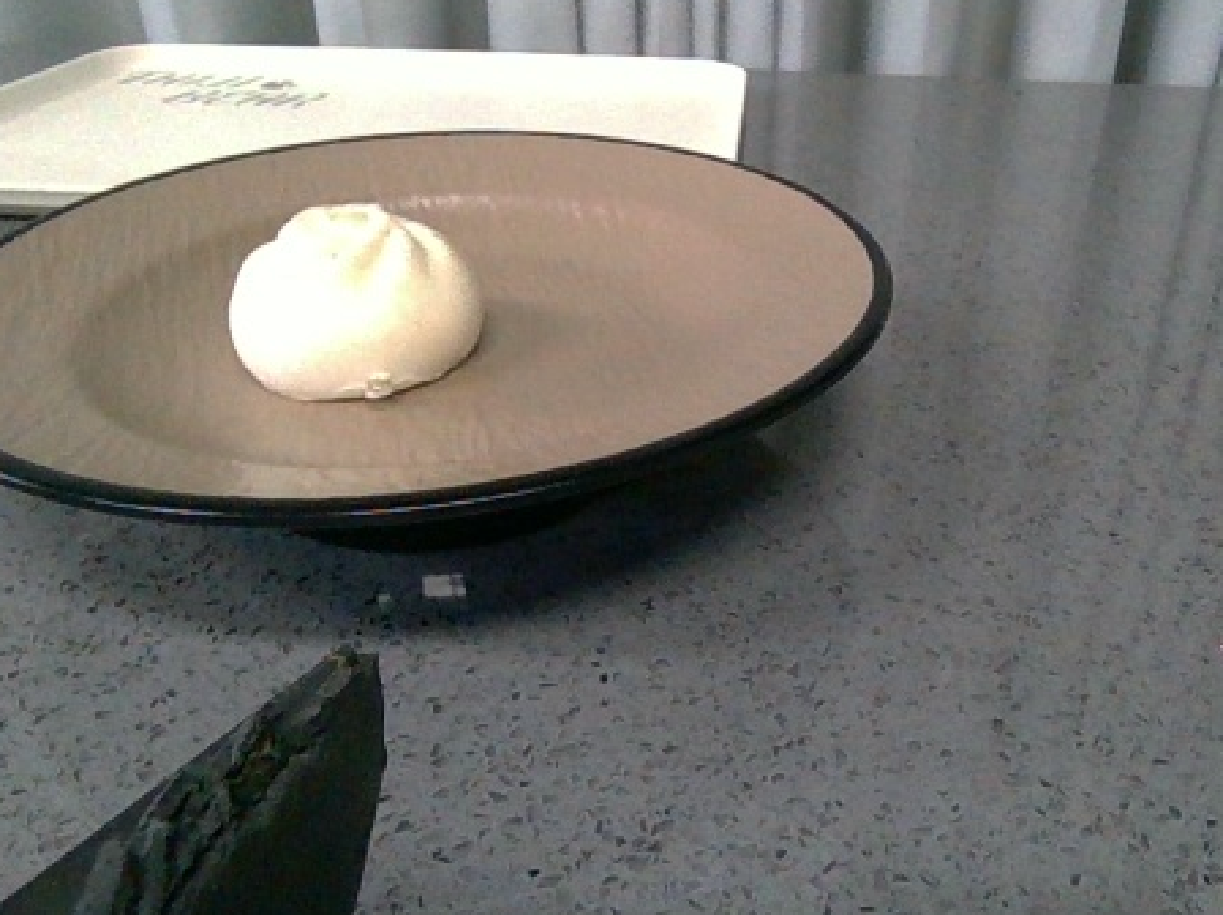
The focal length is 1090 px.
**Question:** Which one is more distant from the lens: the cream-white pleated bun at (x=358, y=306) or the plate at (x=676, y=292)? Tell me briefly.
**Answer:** That's the plate.

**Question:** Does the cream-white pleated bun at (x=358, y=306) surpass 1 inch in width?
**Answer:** Yes.

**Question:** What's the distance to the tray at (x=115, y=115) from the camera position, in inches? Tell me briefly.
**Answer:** It's about 22.3 inches away.

